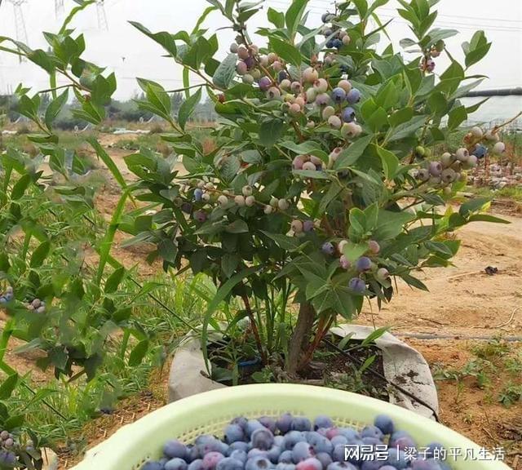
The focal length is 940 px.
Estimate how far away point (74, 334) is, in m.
1.243
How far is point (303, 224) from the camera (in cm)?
114.1
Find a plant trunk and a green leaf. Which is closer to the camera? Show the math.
Plant trunk: pixel (300, 337), depth ≈ 131.4 cm
Green leaf: pixel (188, 108), depth ≈ 116.0 cm
Depths: 116.0 < 131.4
Closer: green leaf
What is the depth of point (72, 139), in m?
1.249
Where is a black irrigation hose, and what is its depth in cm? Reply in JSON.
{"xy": [383, 379], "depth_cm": 137.8}
